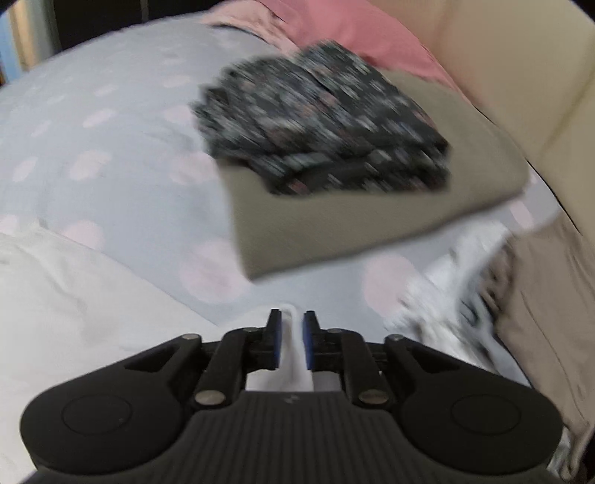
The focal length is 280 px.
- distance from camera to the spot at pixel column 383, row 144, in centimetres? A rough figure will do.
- 28 cm.
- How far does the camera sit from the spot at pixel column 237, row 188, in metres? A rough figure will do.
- 0.25 m.
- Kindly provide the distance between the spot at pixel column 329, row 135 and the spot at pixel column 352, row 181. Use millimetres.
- 52 mm.
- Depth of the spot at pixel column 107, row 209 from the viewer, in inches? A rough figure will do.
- 12 in.
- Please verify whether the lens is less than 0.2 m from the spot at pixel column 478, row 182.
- Nope.
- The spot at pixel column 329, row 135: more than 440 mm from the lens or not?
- Nope.
